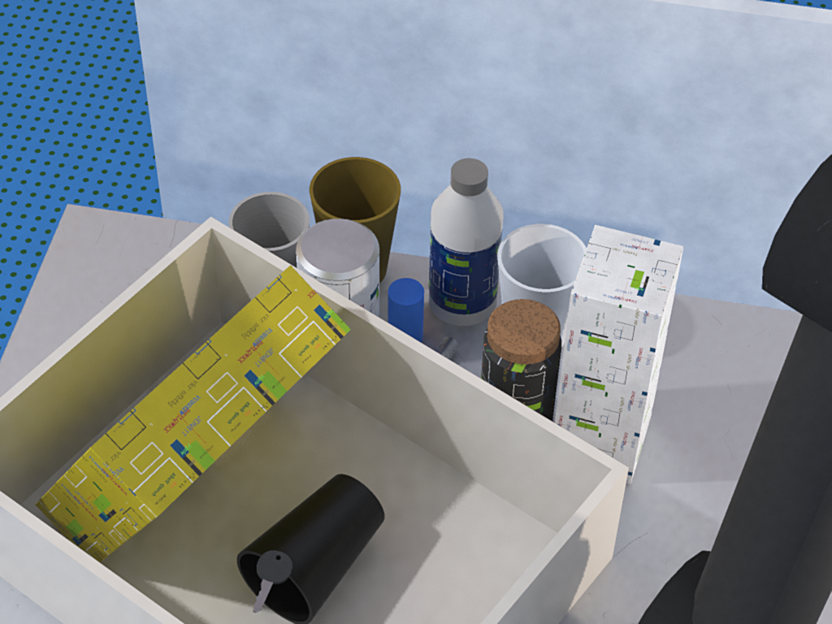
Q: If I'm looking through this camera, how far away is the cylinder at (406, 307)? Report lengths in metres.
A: About 1.5 metres
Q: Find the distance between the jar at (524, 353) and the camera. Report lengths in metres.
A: About 1.3 metres
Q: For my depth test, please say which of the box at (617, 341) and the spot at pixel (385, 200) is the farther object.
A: The spot at pixel (385, 200)
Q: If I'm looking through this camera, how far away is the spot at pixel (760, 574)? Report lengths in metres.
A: About 1.1 metres
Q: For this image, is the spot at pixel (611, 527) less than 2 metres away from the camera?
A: Yes
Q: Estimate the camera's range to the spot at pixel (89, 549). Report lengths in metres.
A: About 1.4 metres
